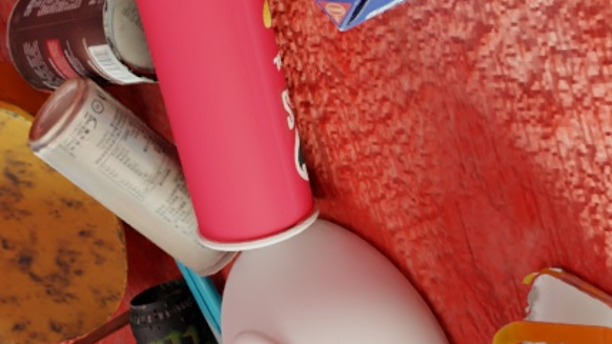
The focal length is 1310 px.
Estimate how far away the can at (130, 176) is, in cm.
76.5
